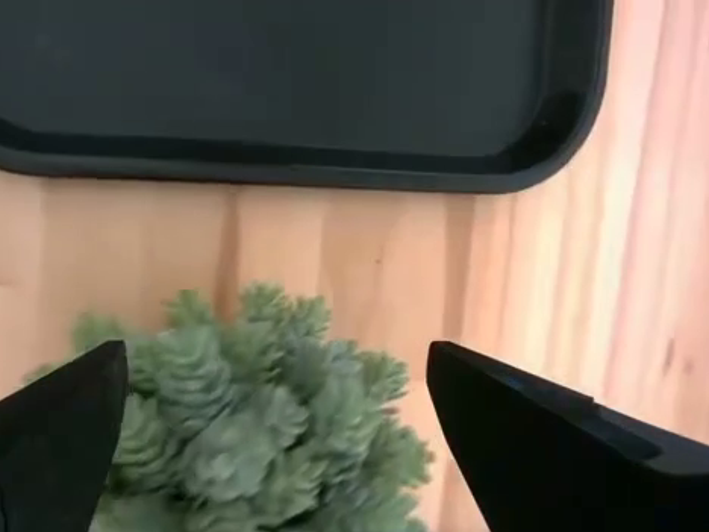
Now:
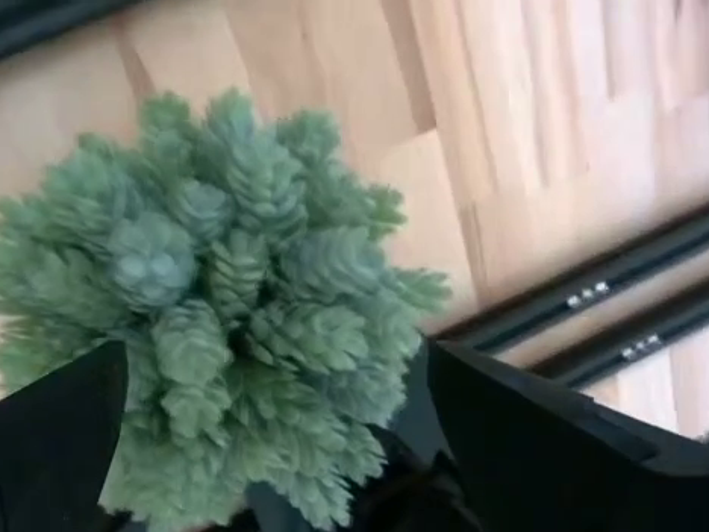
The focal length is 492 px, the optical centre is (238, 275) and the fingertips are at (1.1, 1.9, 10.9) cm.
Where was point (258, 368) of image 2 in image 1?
out of view
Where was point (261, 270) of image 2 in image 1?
[308, 495]
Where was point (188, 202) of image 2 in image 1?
[275, 412]
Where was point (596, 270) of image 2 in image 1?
out of view
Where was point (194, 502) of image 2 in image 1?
out of view
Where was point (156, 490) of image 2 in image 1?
out of view
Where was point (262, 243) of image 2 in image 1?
[322, 471]
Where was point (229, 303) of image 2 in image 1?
[268, 514]
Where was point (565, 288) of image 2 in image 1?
out of view
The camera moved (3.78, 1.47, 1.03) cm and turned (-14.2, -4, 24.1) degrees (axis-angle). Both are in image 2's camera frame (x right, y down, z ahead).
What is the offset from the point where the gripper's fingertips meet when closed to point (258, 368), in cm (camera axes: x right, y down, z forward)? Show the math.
Match in image 1: out of view, so can't triangulate
Depth by eye ≈ 13.1 cm
Right of the camera = (x - centre x) · depth / focal length = (258 - 238) · 13.1 / 492 = 0.5 cm
Down from the camera = (y - centre y) · depth / focal length = (368 - 275) · 13.1 / 492 = 2.5 cm
Offset = (right, down, depth) - fingertips = (0.5, 2.5, 13.1) - (1.1, 1.9, 10.9) = (-0.6, 0.6, 2.2) cm
If I closed now, would that point be between the fingertips? no
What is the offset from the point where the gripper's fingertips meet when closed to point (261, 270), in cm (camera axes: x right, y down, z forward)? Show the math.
Match in image 1: (308, 495)
Lens distortion: small
Corrected for the turn = (308, 495) rotated by (14.2, 4, -24.1) degrees = (392, 315)
Parallax in x = 392 - 261 = 131 px
Pixels from centre = 392 - 238 = 154 px
Depth = (focal length · move right - pixels from centre · move ahead) / parallax = (492 · 3.78 - 154 · 1.03) / 131 = (1859.76 - 158.62) / 131 = 1701.14 / 131 = 13.0 cm
Right of the camera = (x - centre x) · depth / focal length = (261 - 238) · 13.0 / 492 = 0.6 cm
Down from the camera = (y - centre y) · depth / focal length = (270 - 275) · 13.0 / 492 = -0.1 cm
Offset = (right, down, depth) - fingertips = (0.6, -0.1, 13.0) - (1.1, 1.9, 10.9) = (-0.5, -2.0, 2.1) cm
If I closed now, would that point be between the fingertips? no
